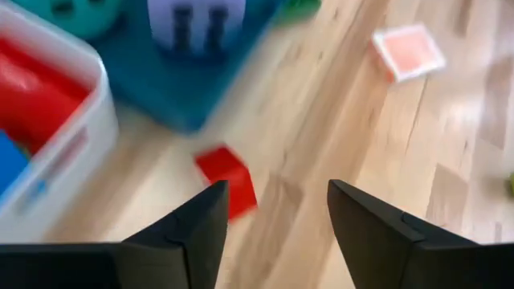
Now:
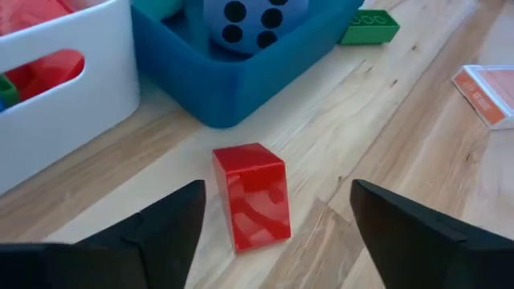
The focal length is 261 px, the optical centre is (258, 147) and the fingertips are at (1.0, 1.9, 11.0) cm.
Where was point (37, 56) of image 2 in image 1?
[64, 145]
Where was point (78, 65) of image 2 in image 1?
[82, 132]
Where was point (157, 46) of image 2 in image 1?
[134, 95]
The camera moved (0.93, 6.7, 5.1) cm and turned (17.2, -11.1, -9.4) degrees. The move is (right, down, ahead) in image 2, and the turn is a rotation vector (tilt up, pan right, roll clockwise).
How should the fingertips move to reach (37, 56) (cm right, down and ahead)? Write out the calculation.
Same point in image 1: (64, 145)
Lens distortion: small
Without the rotation = (64, 145) rotated by (-17.2, 11.1, 9.4) degrees = (126, 195)
Shift in y = 195 - 56 = 139 px
Pixels from centre = 195 - 147 = 48 px
Depth = (focal length · move down - pixels from centre · move ahead) / shift = (261 · 6.7 - 48 · 5.1) / 139 = (1748.7 - 244.8) / 139 = 1503.9 / 139 = 10.8 cm
Right of the camera ≈ -9.3 cm
Down from the camera ≈ -3.8 cm
From the fingertips = (right, down, depth) - fingertips = (-9.3, -3.8, 10.8) - (1.0, 1.9, 11.0) = (-10.3, -5.7, -0.2) cm
Between the fingers? no
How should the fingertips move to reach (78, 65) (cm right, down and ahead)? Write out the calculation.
Same point in image 1: (82, 132)
Lens distortion: small
Without the rotation = (82, 132) rotated by (-17.2, 11.1, 9.4) degrees = (144, 186)
Shift in y = 186 - 65 = 121 px
Pixels from centre = 186 - 147 = 39 px
Depth = (focal length · move down - pixels from centre · move ahead) / shift = (261 · 6.7 - 39 · 5.1) / 121 = (1748.7 - 198.9) / 121 = 1549.8 / 121 = 12.8 cm
Right of the camera ≈ -9.0 cm
Down from the camera ≈ -4.1 cm
From the fingertips = (right, down, depth) - fingertips = (-9.0, -4.1, 12.8) - (1.0, 1.9, 11.0) = (-10.0, -6.0, 1.8) cm
Between the fingers? no
